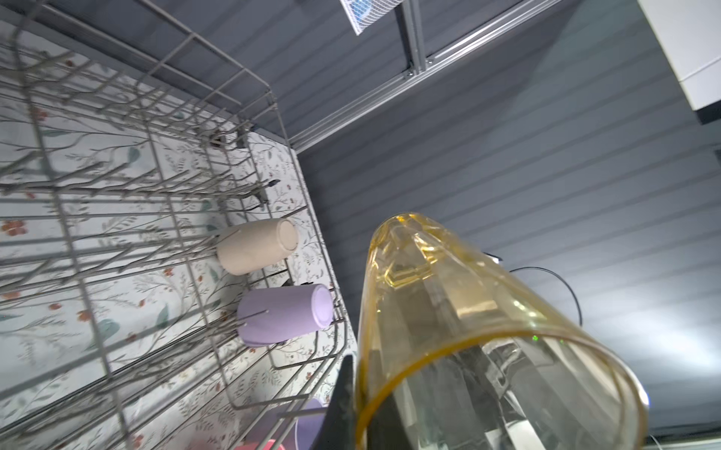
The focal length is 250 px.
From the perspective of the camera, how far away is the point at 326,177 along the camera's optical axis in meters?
0.849

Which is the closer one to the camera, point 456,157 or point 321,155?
point 456,157

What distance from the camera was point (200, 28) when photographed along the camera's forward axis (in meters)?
0.417

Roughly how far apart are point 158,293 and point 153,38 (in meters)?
0.377

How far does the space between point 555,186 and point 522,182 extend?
0.238 ft

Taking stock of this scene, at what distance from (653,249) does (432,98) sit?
63.1cm

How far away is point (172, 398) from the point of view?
31.2 cm

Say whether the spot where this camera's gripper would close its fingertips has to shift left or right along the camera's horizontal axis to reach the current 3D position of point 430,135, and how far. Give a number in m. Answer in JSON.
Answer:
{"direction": "right", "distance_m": 0.204}

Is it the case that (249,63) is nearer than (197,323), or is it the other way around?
(197,323)

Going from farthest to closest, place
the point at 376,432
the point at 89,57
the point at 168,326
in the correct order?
the point at 89,57, the point at 168,326, the point at 376,432

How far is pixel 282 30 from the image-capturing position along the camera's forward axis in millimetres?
473

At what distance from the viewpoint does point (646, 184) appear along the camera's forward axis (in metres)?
0.580

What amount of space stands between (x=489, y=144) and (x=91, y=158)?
2.597 feet

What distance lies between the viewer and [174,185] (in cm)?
40.6

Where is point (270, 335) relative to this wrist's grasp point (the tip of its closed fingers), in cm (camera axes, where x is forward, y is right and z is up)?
(27.5, -13.0, -10.0)

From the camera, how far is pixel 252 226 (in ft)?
1.262

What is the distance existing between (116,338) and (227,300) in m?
0.150

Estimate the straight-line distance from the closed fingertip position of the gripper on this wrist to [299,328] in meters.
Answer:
0.291

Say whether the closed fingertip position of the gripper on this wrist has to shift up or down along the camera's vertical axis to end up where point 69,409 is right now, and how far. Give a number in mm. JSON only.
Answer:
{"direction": "down", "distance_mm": 112}

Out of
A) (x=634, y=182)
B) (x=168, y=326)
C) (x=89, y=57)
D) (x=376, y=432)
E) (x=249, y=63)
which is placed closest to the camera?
(x=376, y=432)

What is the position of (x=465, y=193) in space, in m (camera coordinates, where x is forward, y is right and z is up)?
(0.707, 0.293, 0.083)

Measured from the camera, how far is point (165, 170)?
1.322 ft

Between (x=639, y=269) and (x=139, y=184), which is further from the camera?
(x=639, y=269)

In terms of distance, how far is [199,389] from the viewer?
34.2 centimetres

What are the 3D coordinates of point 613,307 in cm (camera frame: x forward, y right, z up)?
(60.6, 60.8, -18.5)

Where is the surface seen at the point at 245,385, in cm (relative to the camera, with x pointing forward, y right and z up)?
(40.5, -18.5, -24.1)

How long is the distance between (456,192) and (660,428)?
694mm
